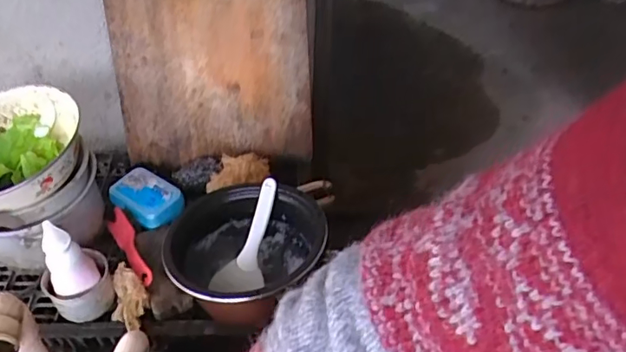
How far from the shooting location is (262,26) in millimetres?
829

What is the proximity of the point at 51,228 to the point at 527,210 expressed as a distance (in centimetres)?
56.6

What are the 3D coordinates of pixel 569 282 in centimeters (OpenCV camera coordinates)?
(9.8, 4.1, 21.9)

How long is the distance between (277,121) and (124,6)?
0.988ft

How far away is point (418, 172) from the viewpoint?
128.6 cm

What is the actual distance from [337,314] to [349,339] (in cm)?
1.5

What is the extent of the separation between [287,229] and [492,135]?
856mm

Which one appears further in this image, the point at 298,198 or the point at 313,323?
the point at 298,198

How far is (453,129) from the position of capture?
1.38 m

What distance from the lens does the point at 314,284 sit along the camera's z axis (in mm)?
331

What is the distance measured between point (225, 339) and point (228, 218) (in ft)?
0.55

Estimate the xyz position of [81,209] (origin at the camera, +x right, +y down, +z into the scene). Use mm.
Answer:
(-324, 47, 725)

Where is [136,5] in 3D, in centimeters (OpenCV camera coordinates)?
(-26.2, -25.3, 76.4)

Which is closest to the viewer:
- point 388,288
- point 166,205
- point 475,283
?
point 475,283

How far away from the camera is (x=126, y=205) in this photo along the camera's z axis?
0.79 metres

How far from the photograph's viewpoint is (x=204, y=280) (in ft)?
2.27

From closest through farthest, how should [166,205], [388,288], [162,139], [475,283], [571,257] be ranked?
[571,257], [475,283], [388,288], [166,205], [162,139]

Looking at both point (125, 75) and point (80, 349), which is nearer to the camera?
point (80, 349)

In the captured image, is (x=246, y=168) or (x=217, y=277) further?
(x=246, y=168)

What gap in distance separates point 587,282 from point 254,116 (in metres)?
0.72

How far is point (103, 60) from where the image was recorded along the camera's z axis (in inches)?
34.83

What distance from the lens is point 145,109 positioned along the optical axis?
85.1cm

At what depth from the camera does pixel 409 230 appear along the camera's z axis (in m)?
0.30
